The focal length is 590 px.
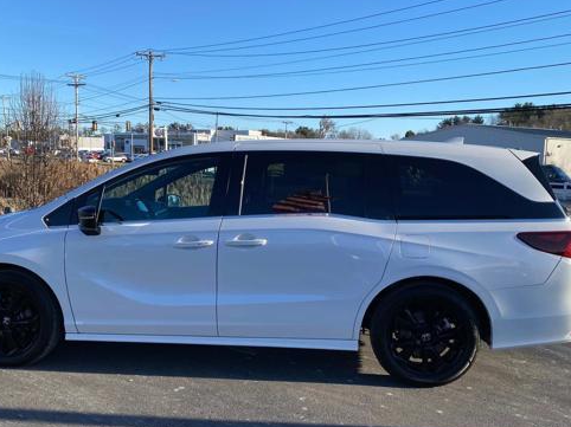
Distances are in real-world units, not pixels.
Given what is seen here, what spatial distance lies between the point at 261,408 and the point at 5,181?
686 inches

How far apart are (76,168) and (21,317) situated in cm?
1470

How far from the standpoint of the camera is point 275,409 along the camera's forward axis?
4.02 m

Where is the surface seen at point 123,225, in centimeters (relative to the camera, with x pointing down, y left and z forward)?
(9, 125, 452)

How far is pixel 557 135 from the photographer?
5867 centimetres

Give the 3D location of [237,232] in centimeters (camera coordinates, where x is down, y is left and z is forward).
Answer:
(14, 36, 440)

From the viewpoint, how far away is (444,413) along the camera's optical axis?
4.09 m

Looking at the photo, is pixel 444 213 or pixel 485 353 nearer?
pixel 444 213

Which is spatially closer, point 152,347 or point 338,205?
point 338,205

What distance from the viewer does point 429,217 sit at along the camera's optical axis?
4.42 meters

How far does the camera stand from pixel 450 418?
4.02m

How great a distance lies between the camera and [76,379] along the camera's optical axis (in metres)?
4.46

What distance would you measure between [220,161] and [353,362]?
203 cm

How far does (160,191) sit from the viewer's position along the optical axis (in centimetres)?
470

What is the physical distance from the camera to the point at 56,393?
4174mm

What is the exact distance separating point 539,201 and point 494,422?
5.30ft

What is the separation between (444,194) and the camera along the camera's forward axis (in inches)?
175

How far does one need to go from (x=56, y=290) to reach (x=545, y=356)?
169 inches

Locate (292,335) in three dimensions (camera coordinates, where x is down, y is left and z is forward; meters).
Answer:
(0.93, -0.05, 4.44)

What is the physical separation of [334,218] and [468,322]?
1244mm

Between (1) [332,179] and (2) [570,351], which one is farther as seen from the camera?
(2) [570,351]
